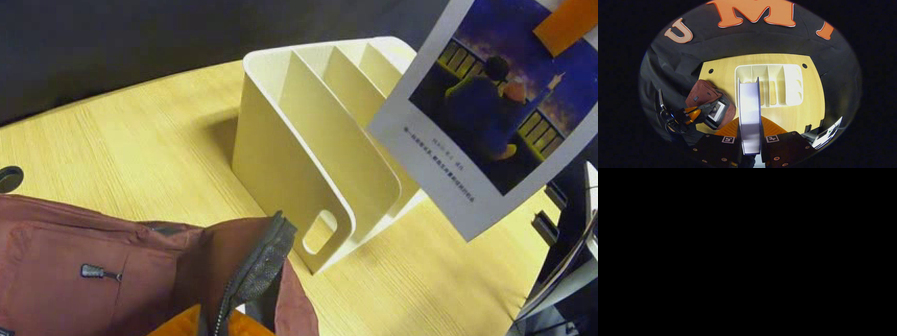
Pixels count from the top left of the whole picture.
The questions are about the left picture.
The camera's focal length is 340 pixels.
**how much behind the schoolbag seen at column 40, row 297 is the tabletop seen at column 123, row 147
[A] 489 mm
[B] 269 mm
[C] 891 mm**
B

**What's the camera depth reading for the point at column 419, row 300?
[A] 1403 mm
[B] 2521 mm
[C] 781 mm
[D] 435 mm**
D

**distance the schoolbag seen at column 40, row 297 and the tabletop seen at column 123, row 147
[A] 123 mm
[B] 199 mm
[C] 526 mm
[D] 323 mm**
D

